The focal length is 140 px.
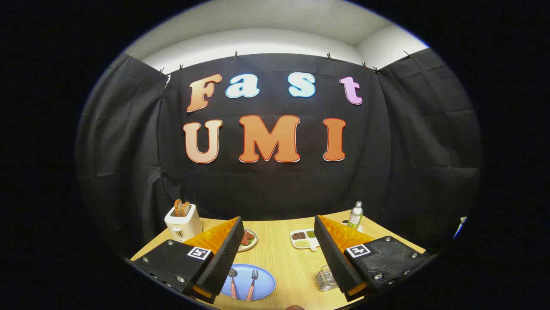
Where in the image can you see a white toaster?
[184,224]

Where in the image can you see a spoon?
(233, 274)

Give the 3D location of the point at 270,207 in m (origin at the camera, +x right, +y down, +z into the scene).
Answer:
(-0.035, 0.251, 0.631)

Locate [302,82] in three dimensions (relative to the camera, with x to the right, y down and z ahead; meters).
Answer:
(0.122, -0.451, 0.599)

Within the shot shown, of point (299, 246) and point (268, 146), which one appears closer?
point (299, 246)

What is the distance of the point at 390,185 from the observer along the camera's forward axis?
653mm

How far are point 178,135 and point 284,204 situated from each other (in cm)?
67.7

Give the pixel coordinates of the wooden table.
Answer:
[279,254]

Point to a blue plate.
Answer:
(264, 282)

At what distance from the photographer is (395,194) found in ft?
2.029

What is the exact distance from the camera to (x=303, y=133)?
62.8 centimetres

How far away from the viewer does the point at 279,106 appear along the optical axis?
609 mm

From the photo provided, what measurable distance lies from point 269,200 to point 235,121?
1.471 feet

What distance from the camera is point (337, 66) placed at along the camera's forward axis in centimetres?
60.5

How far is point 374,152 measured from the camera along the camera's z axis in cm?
65.9

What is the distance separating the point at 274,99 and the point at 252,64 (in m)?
0.284

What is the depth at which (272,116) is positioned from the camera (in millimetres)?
610

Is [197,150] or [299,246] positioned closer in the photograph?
[299,246]

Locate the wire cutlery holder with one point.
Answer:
(325,279)

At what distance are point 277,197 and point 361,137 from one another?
1.847ft

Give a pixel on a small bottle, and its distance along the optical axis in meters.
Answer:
(355,215), 0.334 meters

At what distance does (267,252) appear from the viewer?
235 mm
